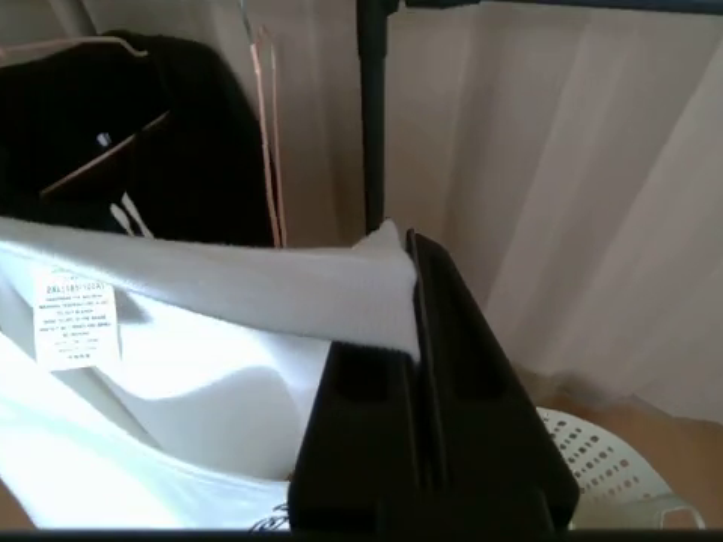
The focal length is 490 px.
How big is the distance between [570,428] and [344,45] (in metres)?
0.90

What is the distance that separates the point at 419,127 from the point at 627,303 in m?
0.56

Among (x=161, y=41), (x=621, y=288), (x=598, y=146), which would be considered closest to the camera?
(x=161, y=41)

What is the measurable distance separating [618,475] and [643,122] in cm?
77.6

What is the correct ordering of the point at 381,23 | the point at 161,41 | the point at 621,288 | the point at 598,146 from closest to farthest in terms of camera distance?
the point at 381,23 → the point at 161,41 → the point at 598,146 → the point at 621,288

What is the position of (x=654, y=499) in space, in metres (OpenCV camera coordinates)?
(0.577, 0.449, 0.958)

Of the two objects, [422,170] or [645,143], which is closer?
[645,143]

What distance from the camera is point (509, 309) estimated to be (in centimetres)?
107.0

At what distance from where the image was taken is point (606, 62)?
0.59 m

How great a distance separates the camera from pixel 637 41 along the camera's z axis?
0.56m

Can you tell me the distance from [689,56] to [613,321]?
1.958ft

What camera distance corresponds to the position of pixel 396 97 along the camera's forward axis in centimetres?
68.4

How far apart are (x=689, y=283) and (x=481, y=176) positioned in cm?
44.0

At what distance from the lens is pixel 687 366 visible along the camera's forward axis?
111.4 cm

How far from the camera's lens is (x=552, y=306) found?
102.4 centimetres

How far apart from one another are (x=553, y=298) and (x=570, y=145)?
1.315 ft

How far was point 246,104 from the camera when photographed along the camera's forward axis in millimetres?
639

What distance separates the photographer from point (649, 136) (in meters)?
0.65

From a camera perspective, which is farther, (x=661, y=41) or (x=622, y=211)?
(x=622, y=211)

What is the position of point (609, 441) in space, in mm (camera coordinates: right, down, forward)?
(523, 360, 1030)

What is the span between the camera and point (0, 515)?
1.24 meters

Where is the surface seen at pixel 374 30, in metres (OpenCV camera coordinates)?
(0.010, -0.182, 0.371)
